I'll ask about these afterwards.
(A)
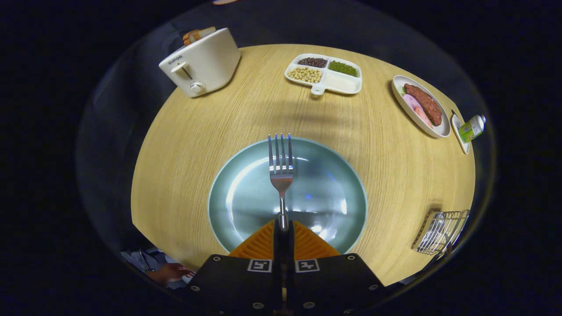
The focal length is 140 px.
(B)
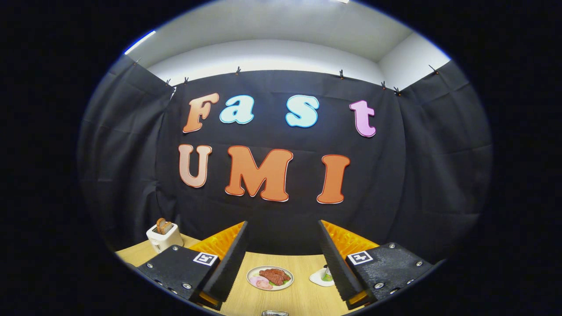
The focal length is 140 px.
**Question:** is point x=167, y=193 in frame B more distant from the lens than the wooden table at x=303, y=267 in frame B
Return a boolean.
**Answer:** True

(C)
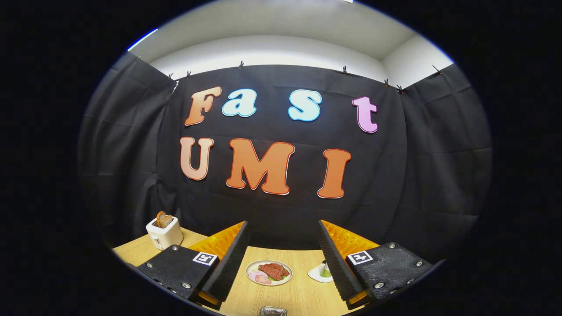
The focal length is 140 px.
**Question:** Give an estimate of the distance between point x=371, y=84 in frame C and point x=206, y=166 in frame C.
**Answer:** Roughly 126.1 centimetres

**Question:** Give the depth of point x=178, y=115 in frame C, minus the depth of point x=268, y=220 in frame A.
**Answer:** 62.4 centimetres

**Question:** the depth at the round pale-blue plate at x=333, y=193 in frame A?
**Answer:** Roughly 18.0 centimetres

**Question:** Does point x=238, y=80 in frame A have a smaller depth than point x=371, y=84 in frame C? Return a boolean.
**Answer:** True

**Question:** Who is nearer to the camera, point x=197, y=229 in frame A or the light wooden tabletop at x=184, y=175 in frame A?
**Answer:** Point x=197, y=229 in frame A

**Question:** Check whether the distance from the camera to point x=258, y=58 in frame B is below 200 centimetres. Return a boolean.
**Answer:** True

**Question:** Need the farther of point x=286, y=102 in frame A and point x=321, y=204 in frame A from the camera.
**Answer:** Point x=286, y=102 in frame A

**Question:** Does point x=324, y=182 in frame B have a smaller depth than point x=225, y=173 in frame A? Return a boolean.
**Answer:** False

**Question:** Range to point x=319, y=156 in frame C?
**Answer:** Roughly 74.4 centimetres

